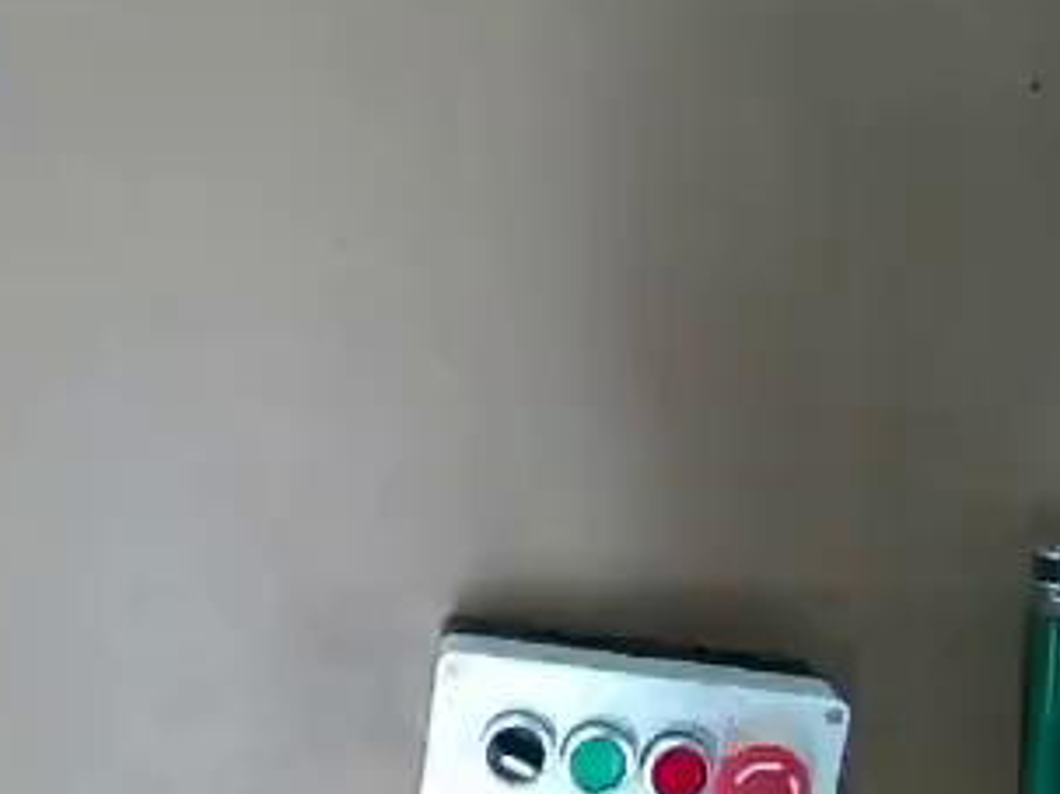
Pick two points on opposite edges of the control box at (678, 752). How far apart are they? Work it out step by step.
Real span ~ 17.0 cm
Edges: (428, 721), (837, 773)
Span in pixels = sqrt((837 - 428)**2 + (773 - 721)**2) = 412 px
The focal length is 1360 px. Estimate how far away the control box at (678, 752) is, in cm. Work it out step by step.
Distance = focal length * real span / span in pixels = 1360 * 17.0 / 412 = 56.1 cm
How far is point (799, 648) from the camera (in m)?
0.619
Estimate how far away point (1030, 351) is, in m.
0.593
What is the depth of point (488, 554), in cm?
61.0
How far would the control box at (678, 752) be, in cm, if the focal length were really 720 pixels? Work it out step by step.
Distance = focal length * real span / span in pixels = 720 * 17.0 / 412 = 29.7 cm
